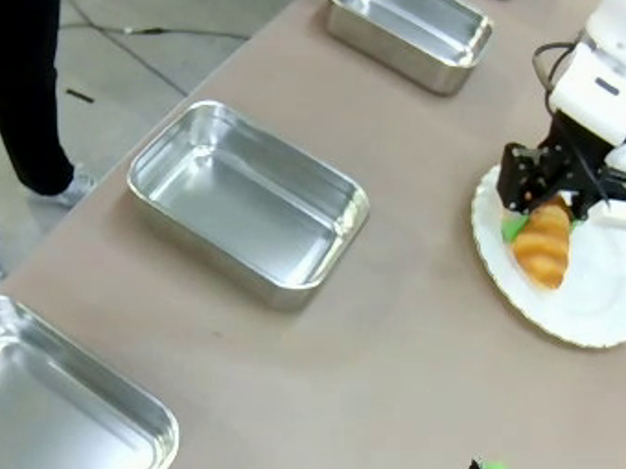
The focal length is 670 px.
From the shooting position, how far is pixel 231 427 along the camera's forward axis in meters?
0.49

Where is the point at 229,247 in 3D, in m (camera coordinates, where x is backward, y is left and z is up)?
(-0.567, 0.071, -0.011)

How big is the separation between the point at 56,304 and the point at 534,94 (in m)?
0.61

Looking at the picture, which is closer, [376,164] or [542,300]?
[542,300]

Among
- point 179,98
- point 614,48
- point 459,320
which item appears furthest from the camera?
point 179,98

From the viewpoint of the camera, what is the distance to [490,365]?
570 millimetres

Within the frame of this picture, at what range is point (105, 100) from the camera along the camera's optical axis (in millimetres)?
1791

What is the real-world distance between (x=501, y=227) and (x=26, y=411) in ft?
1.51

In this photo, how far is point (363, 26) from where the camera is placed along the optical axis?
0.72 meters

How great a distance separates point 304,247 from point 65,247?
0.21m

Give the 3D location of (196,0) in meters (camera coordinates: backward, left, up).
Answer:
(-2.092, 0.364, 0.776)

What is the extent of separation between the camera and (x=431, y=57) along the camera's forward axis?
0.70 metres

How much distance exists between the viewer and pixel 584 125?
475mm

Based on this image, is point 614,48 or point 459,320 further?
point 459,320

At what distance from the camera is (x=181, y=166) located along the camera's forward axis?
0.59 metres

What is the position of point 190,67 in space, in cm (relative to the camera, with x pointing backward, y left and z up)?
(-192.1, 35.1, 50.2)

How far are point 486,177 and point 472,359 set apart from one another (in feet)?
0.65

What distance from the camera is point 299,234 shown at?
591 mm

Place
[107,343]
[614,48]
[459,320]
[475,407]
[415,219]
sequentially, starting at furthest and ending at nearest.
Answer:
[415,219] → [459,320] → [475,407] → [107,343] → [614,48]

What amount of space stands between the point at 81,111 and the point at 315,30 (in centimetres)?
118.7

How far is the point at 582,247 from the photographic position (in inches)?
26.27

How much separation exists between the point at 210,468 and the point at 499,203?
382 mm

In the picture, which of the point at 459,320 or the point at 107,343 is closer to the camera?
the point at 107,343
